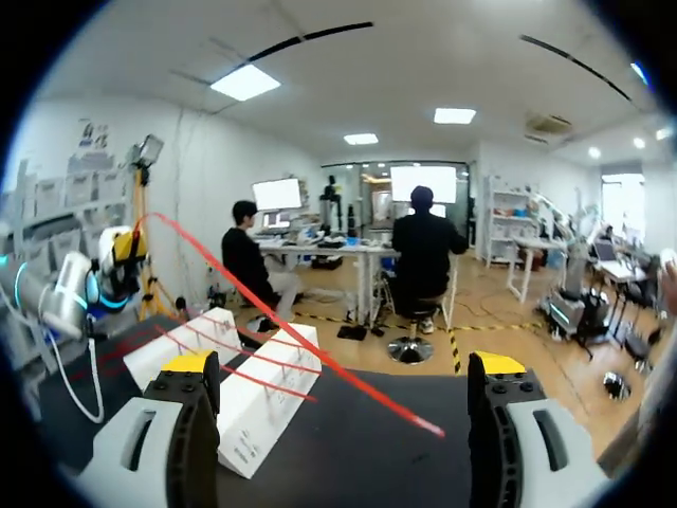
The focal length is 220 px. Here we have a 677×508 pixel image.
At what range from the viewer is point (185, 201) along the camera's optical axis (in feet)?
7.00

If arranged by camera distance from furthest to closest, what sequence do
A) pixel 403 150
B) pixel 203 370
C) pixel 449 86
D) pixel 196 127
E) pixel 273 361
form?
pixel 403 150, pixel 196 127, pixel 449 86, pixel 273 361, pixel 203 370

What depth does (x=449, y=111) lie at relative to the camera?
8.248 ft

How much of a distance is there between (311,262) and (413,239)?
294.9 centimetres

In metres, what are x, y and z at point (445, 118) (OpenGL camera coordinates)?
(1.615, 2.235, -2.756)

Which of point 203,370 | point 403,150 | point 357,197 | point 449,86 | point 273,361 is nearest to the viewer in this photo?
point 203,370

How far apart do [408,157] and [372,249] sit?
416.9 cm

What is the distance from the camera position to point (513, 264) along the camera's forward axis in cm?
246.1

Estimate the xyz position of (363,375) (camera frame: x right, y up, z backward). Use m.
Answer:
(0.038, -0.231, -0.400)

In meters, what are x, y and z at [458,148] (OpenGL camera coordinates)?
(2.577, 2.481, -4.106)

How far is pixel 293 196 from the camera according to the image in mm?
2375

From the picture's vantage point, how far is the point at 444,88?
191.2 cm

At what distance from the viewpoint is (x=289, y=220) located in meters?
2.54

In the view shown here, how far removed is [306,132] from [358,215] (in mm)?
2479

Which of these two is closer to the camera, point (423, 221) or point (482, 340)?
point (423, 221)

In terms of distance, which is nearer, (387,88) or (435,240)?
(435,240)

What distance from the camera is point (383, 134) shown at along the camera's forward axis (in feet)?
12.79

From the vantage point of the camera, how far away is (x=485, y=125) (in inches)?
105.19

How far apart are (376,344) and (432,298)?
62.0 cm

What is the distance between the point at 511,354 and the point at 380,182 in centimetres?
484.7

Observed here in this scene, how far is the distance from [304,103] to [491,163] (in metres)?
3.49

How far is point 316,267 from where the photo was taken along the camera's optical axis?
404.5 centimetres

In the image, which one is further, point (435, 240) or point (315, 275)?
point (315, 275)
